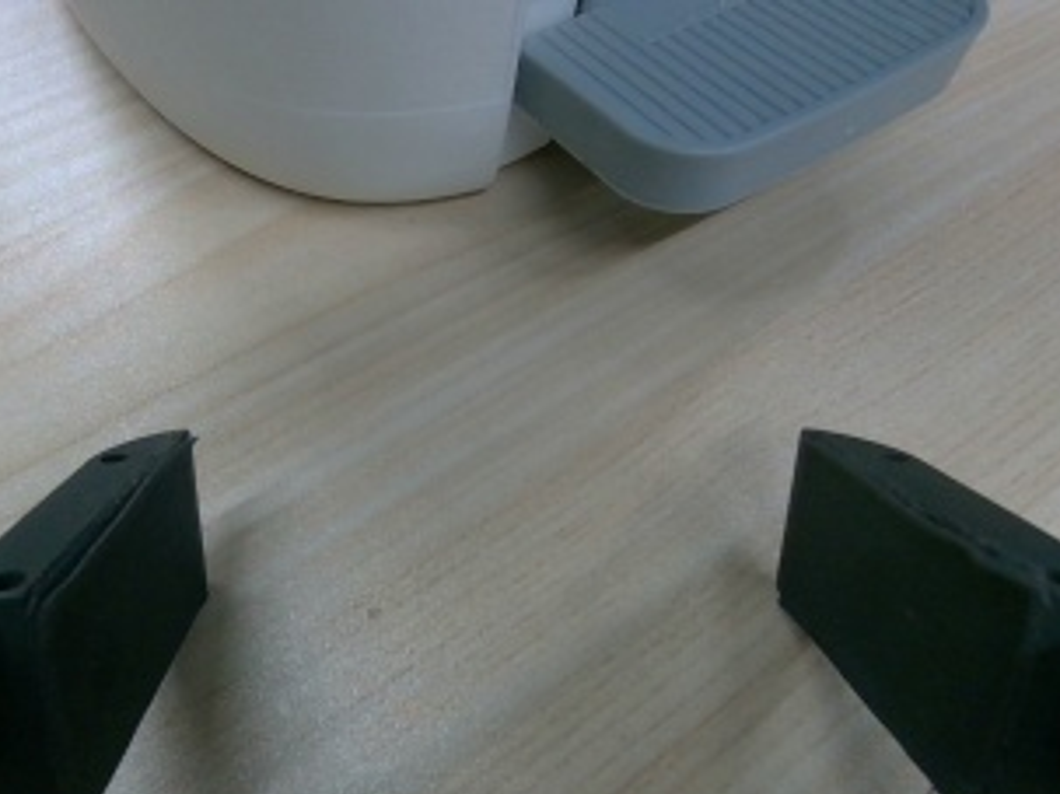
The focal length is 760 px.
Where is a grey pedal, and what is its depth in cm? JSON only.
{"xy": [697, 96], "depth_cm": 10.9}
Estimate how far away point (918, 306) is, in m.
0.134
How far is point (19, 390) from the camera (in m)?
0.121
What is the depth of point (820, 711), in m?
0.099
